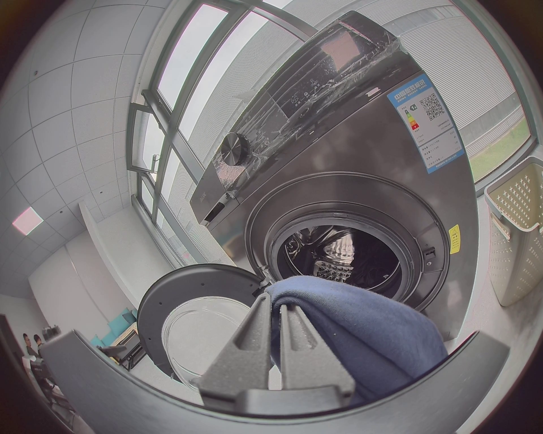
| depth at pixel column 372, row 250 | 41.5 cm. |
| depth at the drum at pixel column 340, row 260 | 57.9 cm. |
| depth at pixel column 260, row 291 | 37.8 cm. |
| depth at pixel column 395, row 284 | 25.2 cm. |
